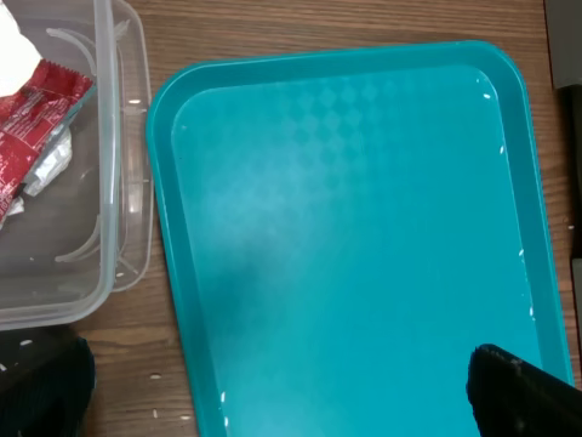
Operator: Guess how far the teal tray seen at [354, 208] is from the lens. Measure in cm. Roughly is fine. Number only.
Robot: 30
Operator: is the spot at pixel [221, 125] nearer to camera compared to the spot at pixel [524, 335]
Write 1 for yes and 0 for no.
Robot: 1
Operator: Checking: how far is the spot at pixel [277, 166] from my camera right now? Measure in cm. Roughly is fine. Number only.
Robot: 28
